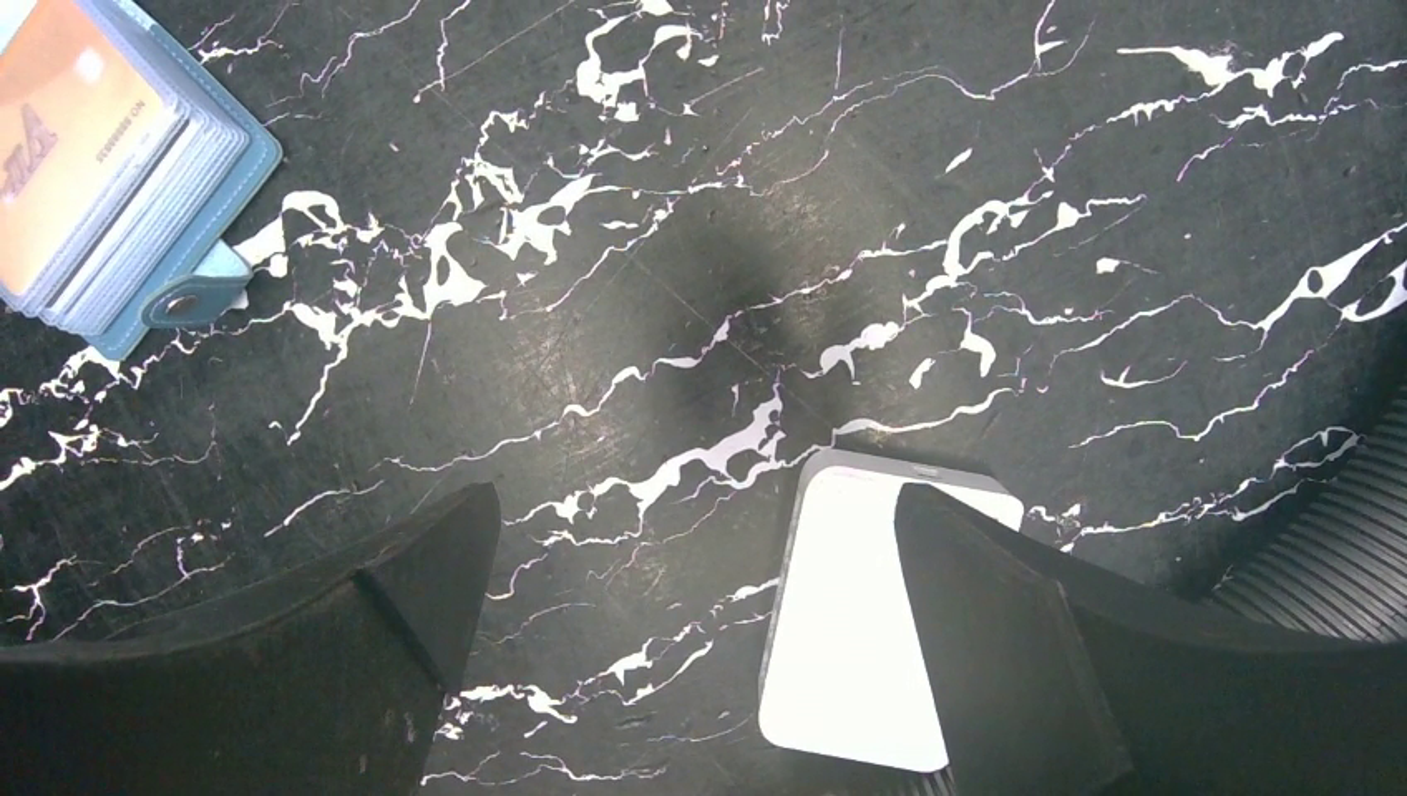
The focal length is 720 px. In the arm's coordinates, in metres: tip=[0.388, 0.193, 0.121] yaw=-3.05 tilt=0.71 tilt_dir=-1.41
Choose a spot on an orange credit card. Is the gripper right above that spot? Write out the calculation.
Orange credit card: at (85, 116)
Spot straight below the gripper: (712, 412)
Gap right in the picture: about -0.196 m
Gap up in the picture: about 0.097 m
Picture right, in the arm's axes = (cos(yaw), sin(yaw)) = (cos(-3.05), sin(-3.05)) = (-0.996, -0.091)
Picture up, in the arm's axes = (-sin(yaw), cos(yaw)) = (0.091, -0.996)
Move = gap right * picture right + gap up * picture up = -0.196 * (-0.996, -0.091) + 0.097 * (0.091, -0.996) = (0.204, -0.079) m
New position = tip + move = (0.388, 0.193) + (0.204, -0.079) = (0.592, 0.114) m
Distance to move = sqrt(0.204^2 + (-0.079)^2) = 0.219 m
Lined up (within 0.02 m)? 0.219 >= 0.02, so no
